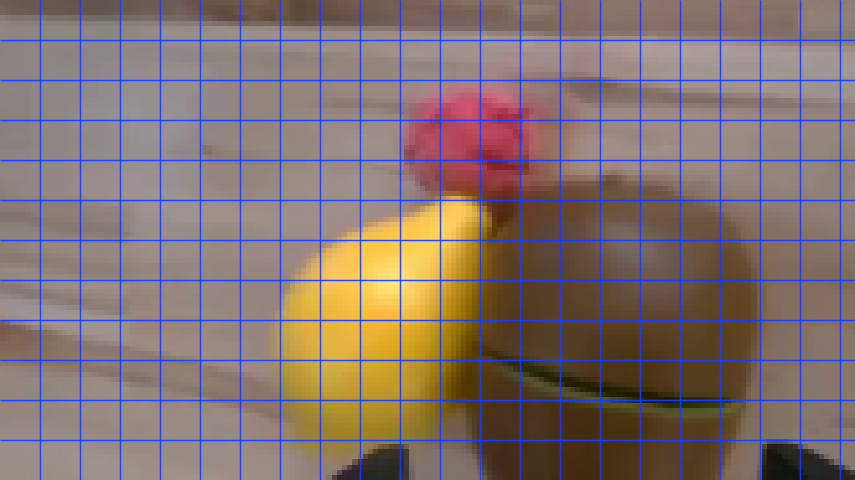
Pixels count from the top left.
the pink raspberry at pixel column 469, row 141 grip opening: 26 mm.
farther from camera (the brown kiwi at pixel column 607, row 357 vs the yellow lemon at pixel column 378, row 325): The yellow lemon.
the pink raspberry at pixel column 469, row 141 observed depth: 150 mm.
